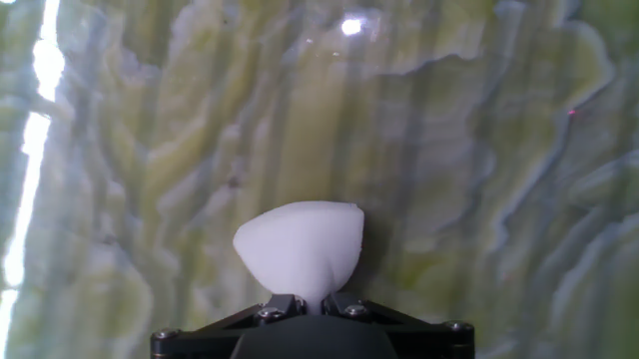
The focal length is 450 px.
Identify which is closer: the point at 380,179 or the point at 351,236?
the point at 351,236

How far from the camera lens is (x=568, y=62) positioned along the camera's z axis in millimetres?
261

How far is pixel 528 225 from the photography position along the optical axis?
0.855ft

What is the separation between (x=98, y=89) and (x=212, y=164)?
0.273ft

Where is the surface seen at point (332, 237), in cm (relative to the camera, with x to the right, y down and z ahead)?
(0.4, 2.7, 19.1)

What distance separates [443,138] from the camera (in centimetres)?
26.4

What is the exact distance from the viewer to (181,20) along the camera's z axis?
0.27 metres

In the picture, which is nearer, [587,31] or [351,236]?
[351,236]

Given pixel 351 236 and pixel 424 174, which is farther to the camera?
pixel 424 174

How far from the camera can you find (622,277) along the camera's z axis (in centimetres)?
25.8

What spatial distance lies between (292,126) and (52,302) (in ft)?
0.59

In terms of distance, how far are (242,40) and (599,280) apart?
250mm

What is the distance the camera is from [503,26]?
26.3 centimetres

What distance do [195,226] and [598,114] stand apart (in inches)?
9.58

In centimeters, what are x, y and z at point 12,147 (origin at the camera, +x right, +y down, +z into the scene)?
(-18.9, -1.7, 27.5)

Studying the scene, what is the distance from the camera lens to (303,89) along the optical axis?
269mm

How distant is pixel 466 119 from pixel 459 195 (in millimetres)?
45

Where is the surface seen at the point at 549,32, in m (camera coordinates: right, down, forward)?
(0.131, -0.083, 0.262)

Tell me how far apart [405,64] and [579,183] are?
12.1 centimetres

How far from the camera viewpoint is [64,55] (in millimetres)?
276

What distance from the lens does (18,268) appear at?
10.75 inches
